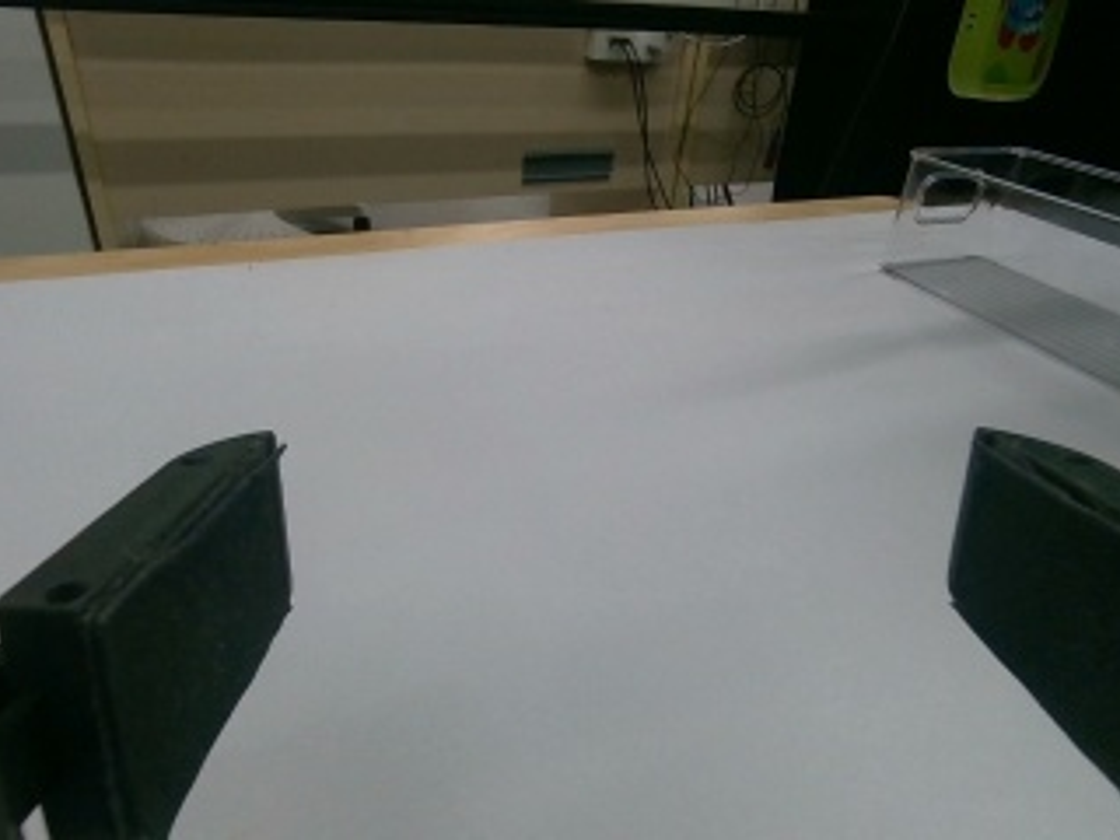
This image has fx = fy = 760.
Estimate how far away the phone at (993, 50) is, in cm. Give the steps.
Physical size ≈ 4.7 cm
Edges: (953, 50), (1051, 50)
Apparent size = 1051 - 953 = 98 px
Distance = focal length * physical size / apparent size = 760 * 4.7 / 98 = 36.4 cm
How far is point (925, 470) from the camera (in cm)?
28.9
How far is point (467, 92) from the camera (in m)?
1.455
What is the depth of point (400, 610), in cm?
21.2
